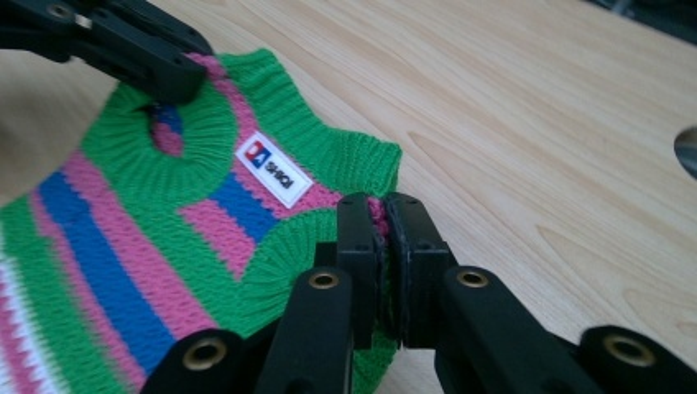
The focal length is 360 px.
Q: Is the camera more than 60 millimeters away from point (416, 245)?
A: yes
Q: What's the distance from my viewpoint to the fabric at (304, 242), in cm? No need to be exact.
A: 12 centimeters
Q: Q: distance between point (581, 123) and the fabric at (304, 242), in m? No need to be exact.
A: 0.17 meters
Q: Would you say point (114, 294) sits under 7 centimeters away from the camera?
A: no
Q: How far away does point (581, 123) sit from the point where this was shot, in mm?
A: 192 millimeters
